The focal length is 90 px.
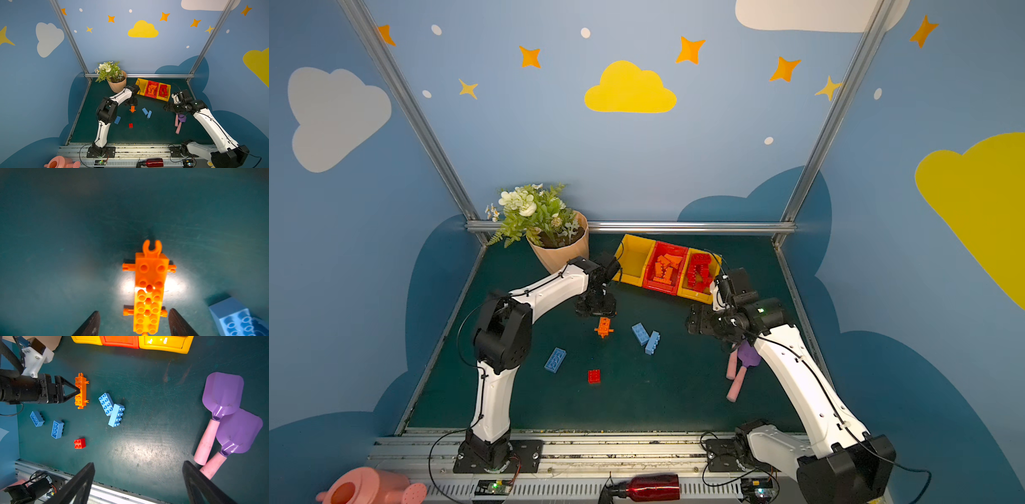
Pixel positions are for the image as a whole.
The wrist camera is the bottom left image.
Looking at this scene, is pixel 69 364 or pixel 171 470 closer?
pixel 171 470

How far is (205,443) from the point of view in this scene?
0.687 ft

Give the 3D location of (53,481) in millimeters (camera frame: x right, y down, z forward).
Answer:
(-358, 280, 413)

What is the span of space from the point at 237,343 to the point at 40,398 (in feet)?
1.534

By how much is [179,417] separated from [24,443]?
0.763 m

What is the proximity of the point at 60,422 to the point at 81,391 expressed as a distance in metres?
0.164

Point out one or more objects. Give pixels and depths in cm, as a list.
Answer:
- shovels (222, 391): 20.1 cm

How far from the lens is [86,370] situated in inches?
13.55

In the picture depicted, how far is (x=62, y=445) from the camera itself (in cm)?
40.5

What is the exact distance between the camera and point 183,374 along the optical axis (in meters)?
0.242

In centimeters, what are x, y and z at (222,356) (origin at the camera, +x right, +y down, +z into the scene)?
(19.8, -12.3, 21.4)

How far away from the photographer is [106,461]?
1.098 ft

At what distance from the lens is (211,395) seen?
20.8cm

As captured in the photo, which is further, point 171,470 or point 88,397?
point 88,397

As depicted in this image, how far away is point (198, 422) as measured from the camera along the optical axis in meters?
0.235

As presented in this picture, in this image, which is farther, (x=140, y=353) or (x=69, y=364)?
(x=69, y=364)

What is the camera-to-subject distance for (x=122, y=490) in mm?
322

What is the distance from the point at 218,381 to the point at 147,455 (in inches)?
9.73
